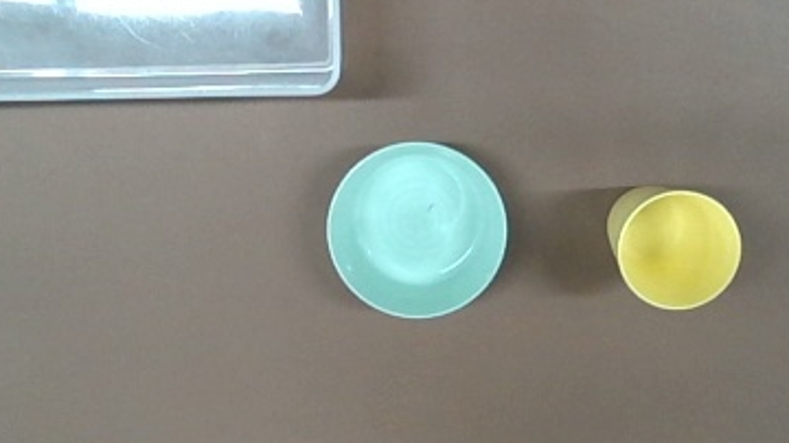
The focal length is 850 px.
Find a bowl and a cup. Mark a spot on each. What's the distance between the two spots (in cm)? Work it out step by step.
Bowl: pixel (417, 231), depth ≈ 60.8 cm
Cup: pixel (676, 248), depth ≈ 59.1 cm
Gap across the image ≈ 18.1 cm
Depth gap = 60.8 − 59.1 = 1.7 cm
Total distance = √(gap across the image² + depth gap²) = √(18.1² + 1.7²) = 18.2 cm
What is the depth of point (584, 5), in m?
0.583
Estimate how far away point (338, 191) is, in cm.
56.8
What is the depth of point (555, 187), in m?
0.604
